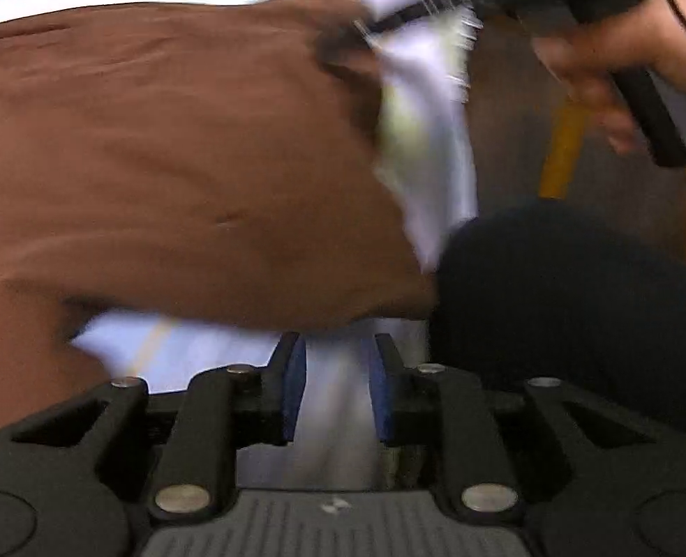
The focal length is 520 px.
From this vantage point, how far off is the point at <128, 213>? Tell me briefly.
The camera is separated from the point at <128, 213> by 21.1 centimetres.
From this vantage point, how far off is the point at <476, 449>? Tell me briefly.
The camera is separated from the point at <476, 449> by 7.4 centimetres.
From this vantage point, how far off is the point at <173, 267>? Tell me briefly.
The camera is separated from the point at <173, 267> by 19.8 centimetres.
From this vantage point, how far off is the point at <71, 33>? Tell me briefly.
The camera is separated from the point at <71, 33> by 31.2 centimetres.
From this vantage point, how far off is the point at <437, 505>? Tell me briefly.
The camera is separated from the point at <437, 505> by 6.3 centimetres.
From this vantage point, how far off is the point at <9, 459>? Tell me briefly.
The camera is separated from the point at <9, 459> by 6.3 centimetres.
